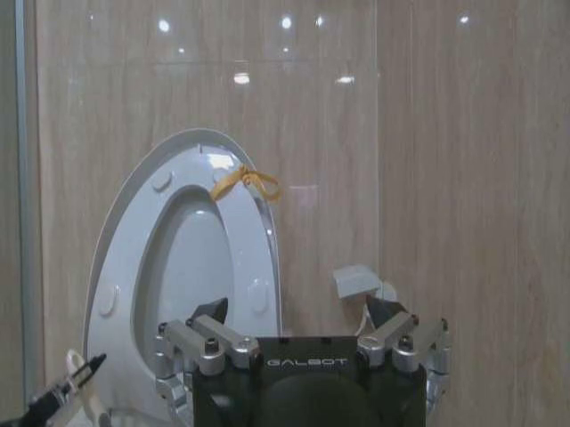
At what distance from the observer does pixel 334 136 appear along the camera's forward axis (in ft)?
2.984

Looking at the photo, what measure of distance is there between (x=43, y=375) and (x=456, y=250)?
1.161m

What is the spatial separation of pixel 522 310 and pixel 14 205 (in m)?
1.223

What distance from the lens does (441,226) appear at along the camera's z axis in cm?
52.6

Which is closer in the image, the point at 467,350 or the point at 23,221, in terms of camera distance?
the point at 467,350

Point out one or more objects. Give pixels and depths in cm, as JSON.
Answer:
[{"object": "yellow strap", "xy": [231, 181], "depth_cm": 61.7}]

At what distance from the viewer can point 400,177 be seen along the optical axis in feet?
2.386

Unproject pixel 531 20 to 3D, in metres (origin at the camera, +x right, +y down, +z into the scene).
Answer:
(0.285, -0.171, 0.334)

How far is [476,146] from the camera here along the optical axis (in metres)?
0.426

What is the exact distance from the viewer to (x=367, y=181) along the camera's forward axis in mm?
908

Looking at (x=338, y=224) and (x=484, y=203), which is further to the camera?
(x=338, y=224)

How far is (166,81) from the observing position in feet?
2.972

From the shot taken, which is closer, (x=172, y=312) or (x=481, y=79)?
(x=481, y=79)

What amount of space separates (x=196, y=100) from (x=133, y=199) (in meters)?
0.373

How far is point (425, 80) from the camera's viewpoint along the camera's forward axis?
0.588 meters

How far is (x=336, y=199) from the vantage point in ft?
2.985

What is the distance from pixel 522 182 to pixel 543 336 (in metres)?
0.133

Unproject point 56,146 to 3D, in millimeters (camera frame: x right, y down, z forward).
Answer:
(-737, -166, 907)
